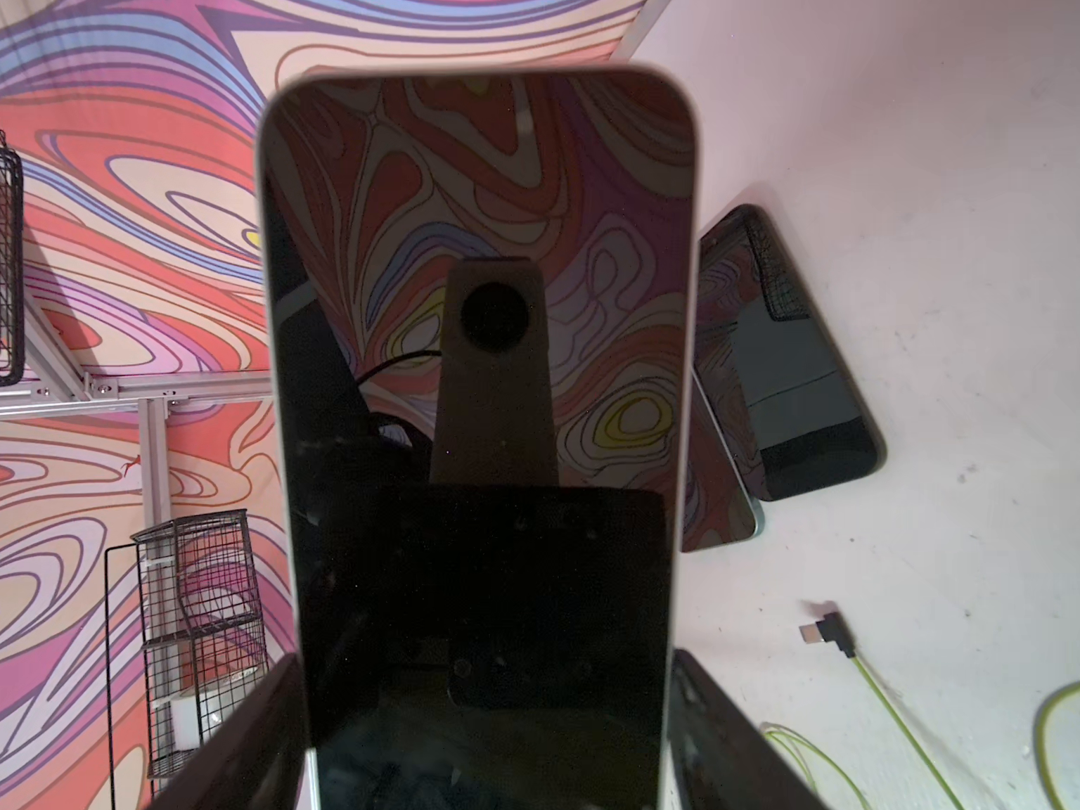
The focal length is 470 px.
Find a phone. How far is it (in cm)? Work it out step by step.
Pixel: (478, 232)
Edges: (283, 450), (680, 450)
Apparent size = 680 - 283 = 397 px
True size ≈ 6.9 cm
Depth = focal length * true size / apparent size = 470 * 6.9 / 397 = 8.2 cm
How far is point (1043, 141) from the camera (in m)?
0.176
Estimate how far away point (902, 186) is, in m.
0.212
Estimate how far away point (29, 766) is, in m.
0.516
